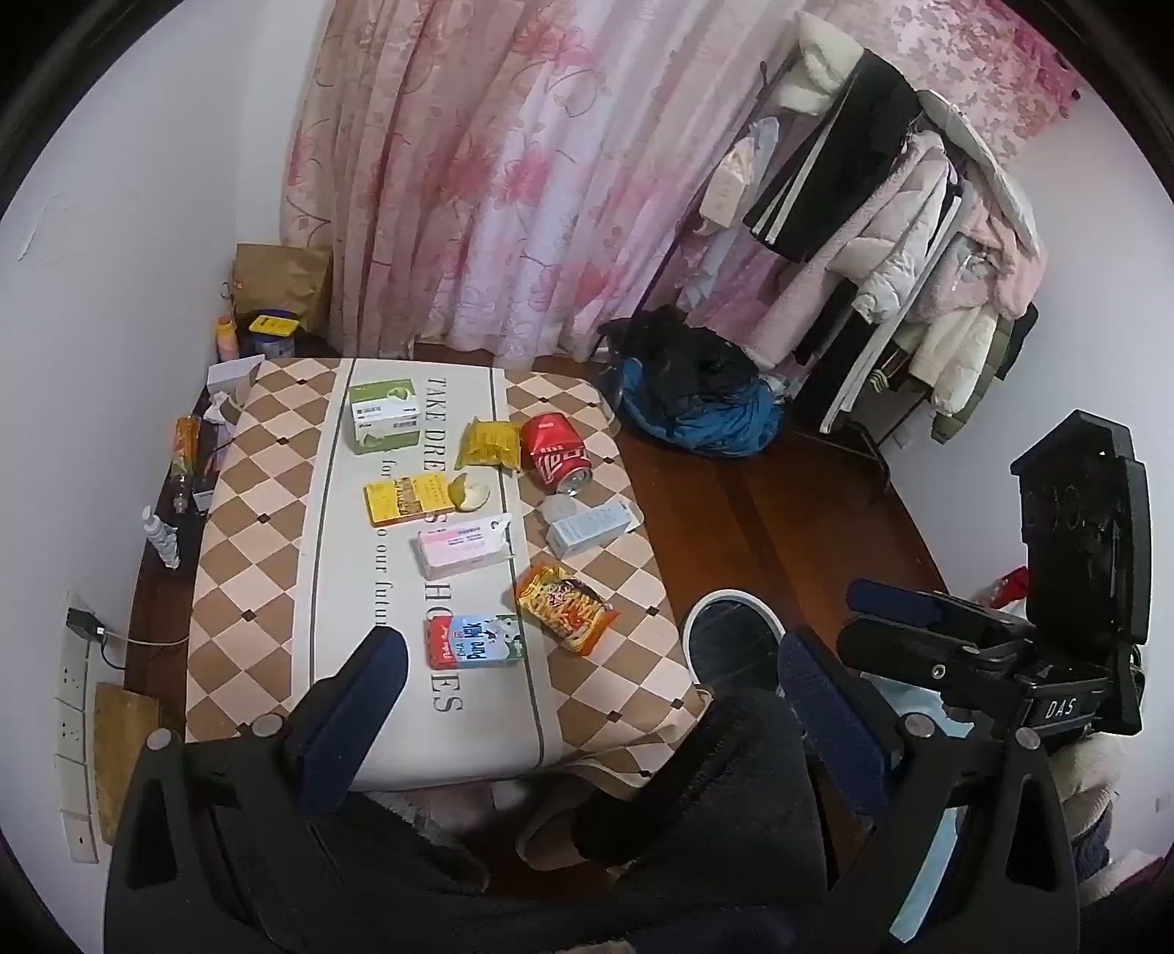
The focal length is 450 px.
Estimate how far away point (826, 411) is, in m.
1.299
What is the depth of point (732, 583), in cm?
121.5
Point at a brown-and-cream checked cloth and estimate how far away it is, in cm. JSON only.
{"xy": [625, 704], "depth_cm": 45.5}
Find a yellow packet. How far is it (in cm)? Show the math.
Pixel: (486, 442)
Edge pixels: (461, 443), (520, 445)
Span in pixels = √((520 − 461)² + (445 − 443)²) = 59 px
Actual span ≈ 7.8 cm
Distance from the camera = focal length × actual span / span in pixels = 450 × 7.8 / 59 = 59.5 cm
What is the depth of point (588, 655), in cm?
47.6
